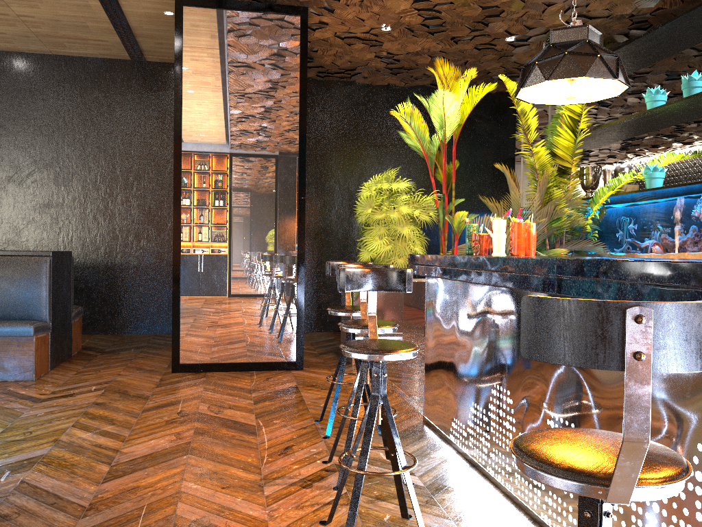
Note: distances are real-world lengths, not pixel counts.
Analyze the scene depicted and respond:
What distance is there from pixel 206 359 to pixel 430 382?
102 inches

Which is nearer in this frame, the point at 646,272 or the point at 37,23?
the point at 646,272

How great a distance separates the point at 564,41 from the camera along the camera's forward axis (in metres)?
3.23

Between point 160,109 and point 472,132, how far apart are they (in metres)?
4.53

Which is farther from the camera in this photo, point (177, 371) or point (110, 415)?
point (177, 371)

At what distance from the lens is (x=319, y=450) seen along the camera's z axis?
359cm

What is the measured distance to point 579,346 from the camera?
0.95 meters

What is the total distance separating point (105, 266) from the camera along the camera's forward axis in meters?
8.24

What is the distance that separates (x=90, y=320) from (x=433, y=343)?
582cm

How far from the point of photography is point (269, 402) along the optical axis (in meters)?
4.71

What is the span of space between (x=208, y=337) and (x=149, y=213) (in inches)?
125

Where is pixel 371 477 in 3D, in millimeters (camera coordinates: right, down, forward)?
(105, 1116, 3168)

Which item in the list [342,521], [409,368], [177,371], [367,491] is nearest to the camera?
[342,521]

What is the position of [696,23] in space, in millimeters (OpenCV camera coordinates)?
(3344, -2321, 5890)

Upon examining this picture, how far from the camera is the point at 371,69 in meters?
8.25

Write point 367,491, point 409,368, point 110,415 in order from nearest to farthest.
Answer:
point 367,491 → point 110,415 → point 409,368

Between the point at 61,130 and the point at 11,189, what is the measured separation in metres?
1.00

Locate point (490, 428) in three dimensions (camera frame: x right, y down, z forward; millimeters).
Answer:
(725, 857, 3160)

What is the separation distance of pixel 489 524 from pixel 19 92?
804 centimetres

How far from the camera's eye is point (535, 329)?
101 cm

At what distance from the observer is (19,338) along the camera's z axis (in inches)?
209

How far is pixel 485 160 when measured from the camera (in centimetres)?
924

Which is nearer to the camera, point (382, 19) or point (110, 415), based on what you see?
point (110, 415)
